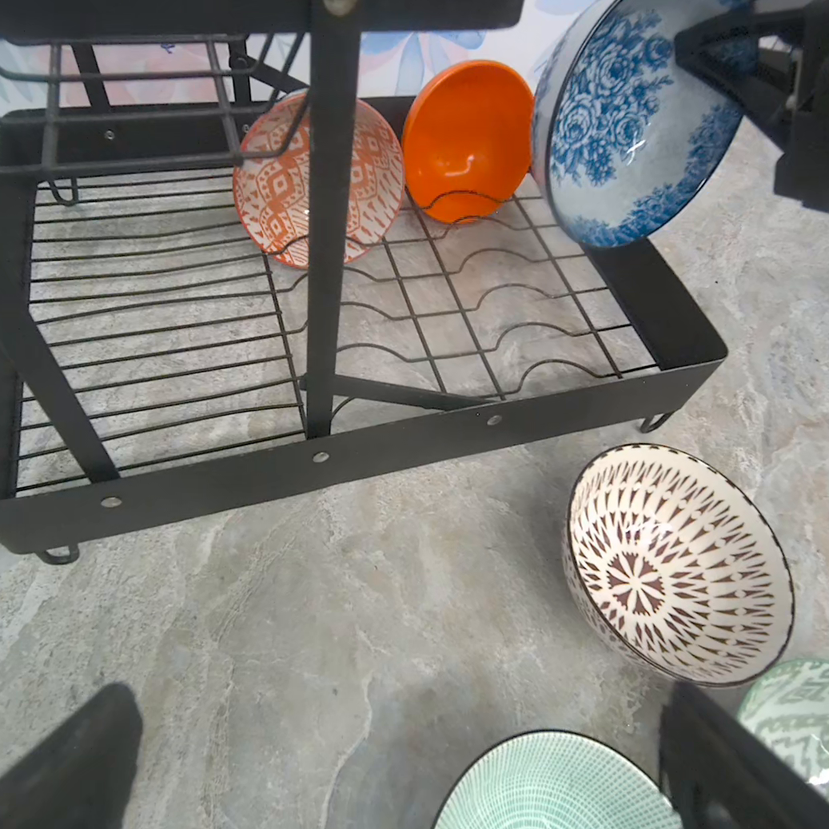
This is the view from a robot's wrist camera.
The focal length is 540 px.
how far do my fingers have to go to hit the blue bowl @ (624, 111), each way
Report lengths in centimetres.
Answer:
right: 12.7, then up: 8.9, then forward: 26.6
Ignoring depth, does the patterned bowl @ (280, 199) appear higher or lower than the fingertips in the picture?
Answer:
higher
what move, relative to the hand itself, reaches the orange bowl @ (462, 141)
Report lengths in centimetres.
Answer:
right: 5.6, then up: 7.0, then forward: 41.5
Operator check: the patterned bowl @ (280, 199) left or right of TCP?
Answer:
left
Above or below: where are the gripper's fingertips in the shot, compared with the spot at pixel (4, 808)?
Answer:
above
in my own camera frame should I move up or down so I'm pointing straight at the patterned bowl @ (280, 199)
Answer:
up
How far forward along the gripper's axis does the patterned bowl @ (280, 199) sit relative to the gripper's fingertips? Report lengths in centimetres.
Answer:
35.6
